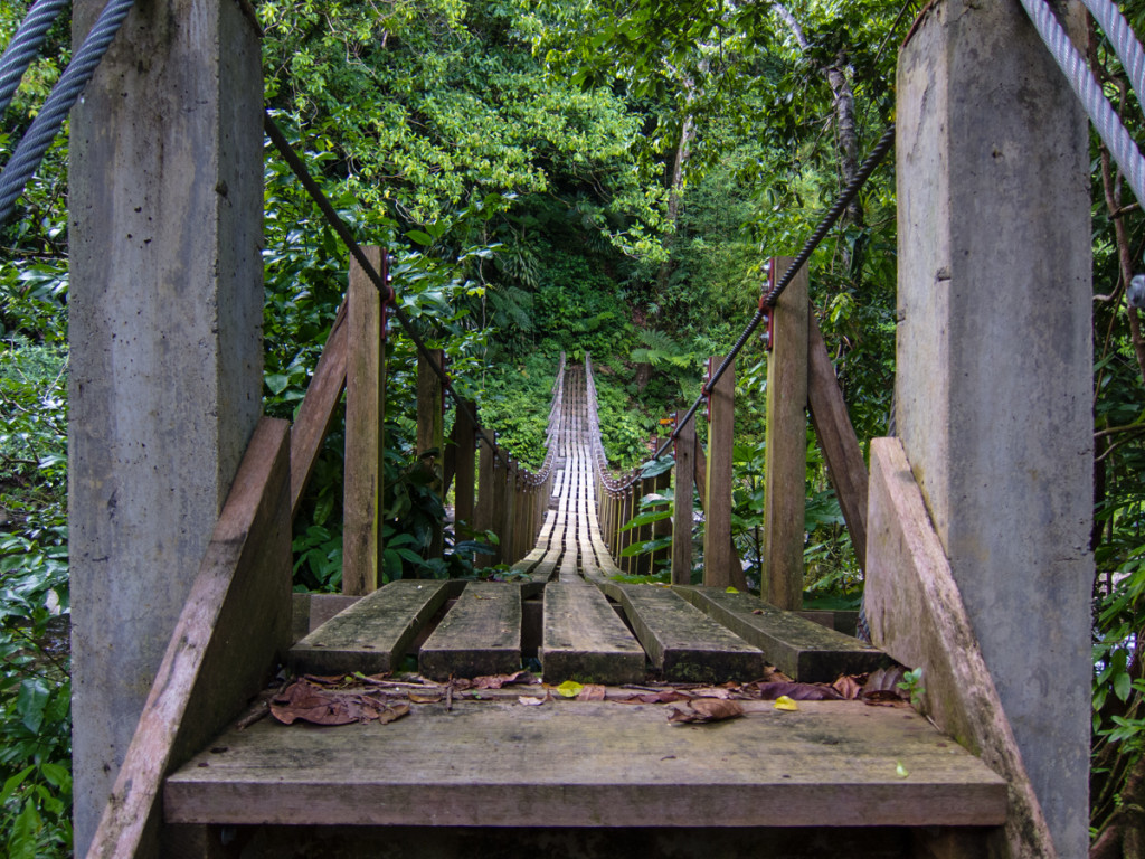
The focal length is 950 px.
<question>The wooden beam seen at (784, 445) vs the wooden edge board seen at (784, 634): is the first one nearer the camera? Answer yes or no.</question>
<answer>No</answer>
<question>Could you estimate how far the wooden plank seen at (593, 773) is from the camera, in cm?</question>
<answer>The wooden plank seen at (593, 773) sits about 106.3cm away.</answer>
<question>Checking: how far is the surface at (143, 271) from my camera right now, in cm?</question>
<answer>Depth: 120.5cm.</answer>
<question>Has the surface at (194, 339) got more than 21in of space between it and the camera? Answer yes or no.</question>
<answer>Yes</answer>
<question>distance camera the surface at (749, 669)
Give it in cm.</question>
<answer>About 138.8cm.</answer>
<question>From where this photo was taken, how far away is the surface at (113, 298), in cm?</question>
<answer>Looks like 120.5cm.</answer>
